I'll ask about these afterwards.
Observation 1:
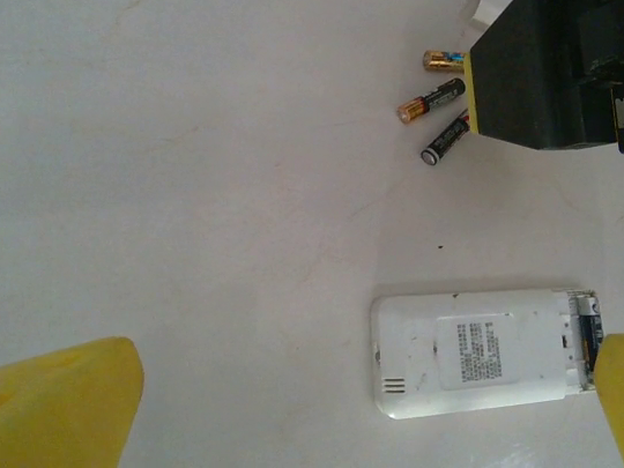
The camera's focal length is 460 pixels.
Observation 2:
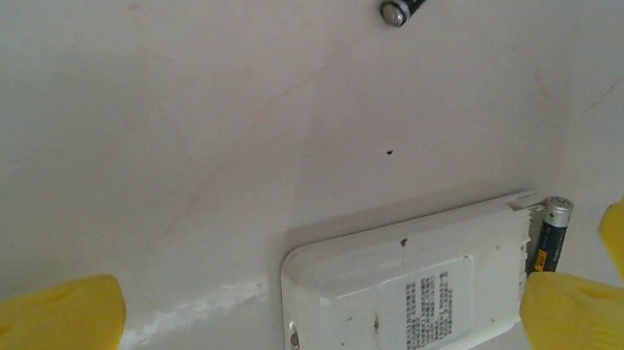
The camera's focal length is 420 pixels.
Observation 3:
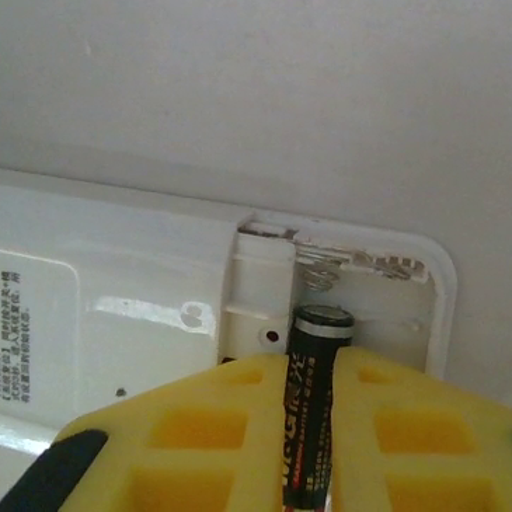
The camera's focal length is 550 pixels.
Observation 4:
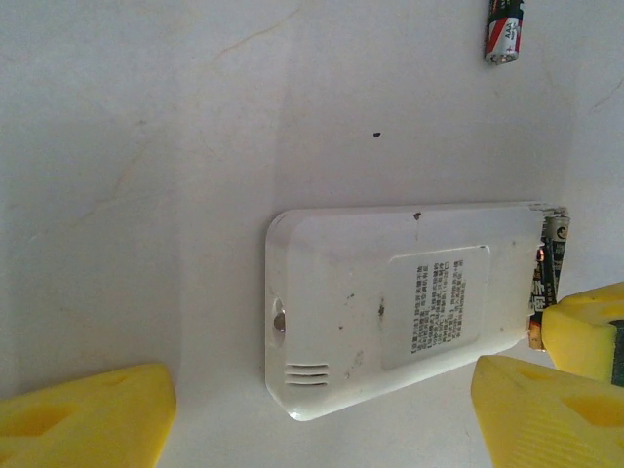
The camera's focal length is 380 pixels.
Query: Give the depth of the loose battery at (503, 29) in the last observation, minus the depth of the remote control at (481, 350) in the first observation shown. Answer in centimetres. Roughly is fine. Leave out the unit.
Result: -9
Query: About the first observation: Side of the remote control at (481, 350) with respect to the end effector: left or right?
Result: right
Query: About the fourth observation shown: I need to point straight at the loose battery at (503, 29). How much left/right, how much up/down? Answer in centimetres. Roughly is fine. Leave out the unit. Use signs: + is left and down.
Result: (-6, -8)
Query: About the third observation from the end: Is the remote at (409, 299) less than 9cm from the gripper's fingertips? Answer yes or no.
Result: Yes
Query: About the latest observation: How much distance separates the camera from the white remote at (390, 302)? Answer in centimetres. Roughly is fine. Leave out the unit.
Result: 10
